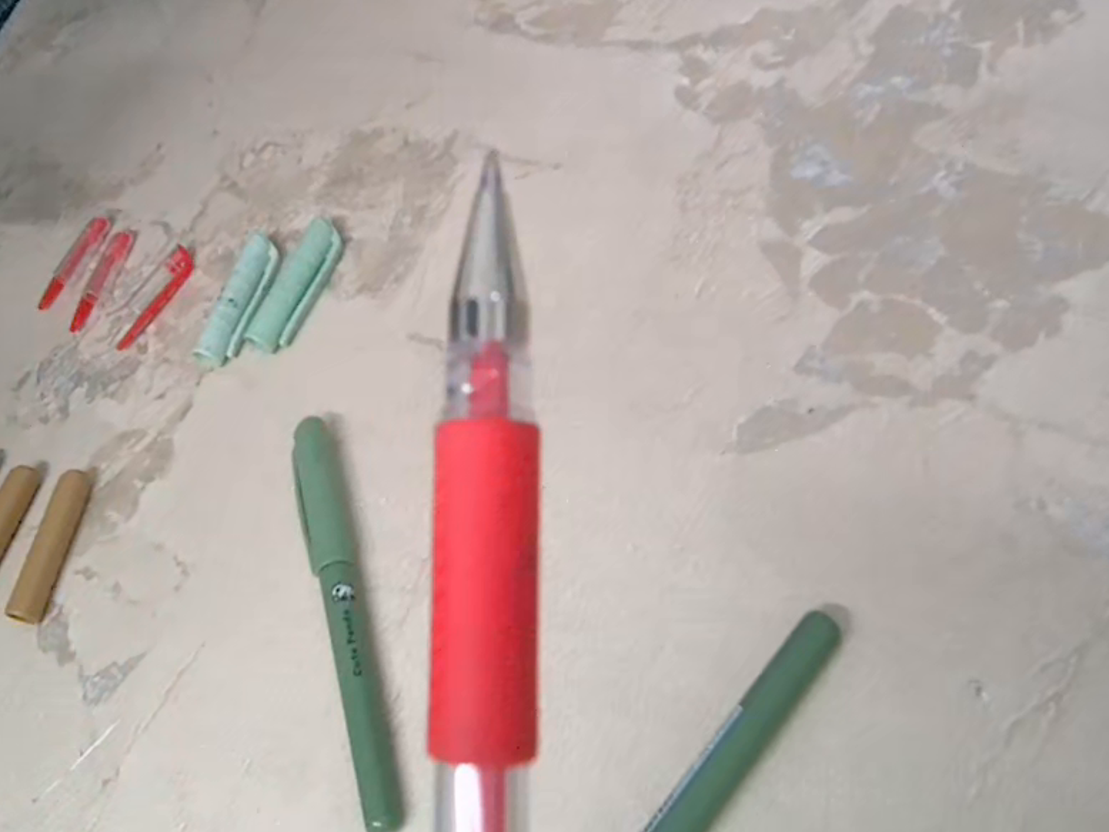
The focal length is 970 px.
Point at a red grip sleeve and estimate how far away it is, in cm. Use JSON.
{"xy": [477, 511], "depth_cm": 9.3}
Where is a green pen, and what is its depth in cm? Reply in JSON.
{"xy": [314, 451], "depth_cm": 33.9}
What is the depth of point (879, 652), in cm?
24.1
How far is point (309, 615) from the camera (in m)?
0.322
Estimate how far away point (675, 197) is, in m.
0.336
